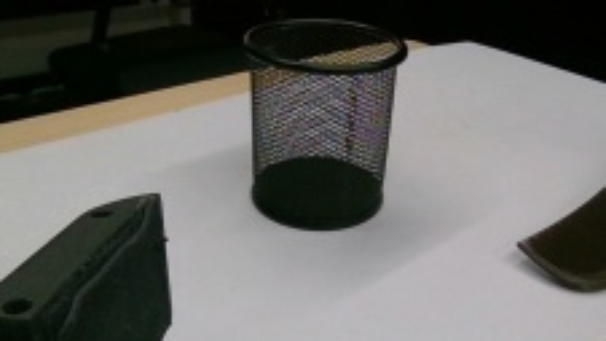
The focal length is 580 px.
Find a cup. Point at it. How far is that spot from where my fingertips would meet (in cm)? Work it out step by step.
Where the fingertips would meet: at (408, 238), depth ≈ 11.2 cm
Cup: at (315, 167), depth ≈ 32.0 cm
Ahead = object depth − fingertip depth = 32.0 − 11.2 = 20.8 cm
Right of the fingertips ≈ -3.2 cm
Down from the fingertips ≈ -3.5 cm
Straight-line distance = √(ahead² + right² + down²) = √(20.8² + (-3.2)² + (-3.5)²) = 21.3 cm
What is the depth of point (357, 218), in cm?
34.8
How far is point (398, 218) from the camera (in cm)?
35.8
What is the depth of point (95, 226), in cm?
8.5
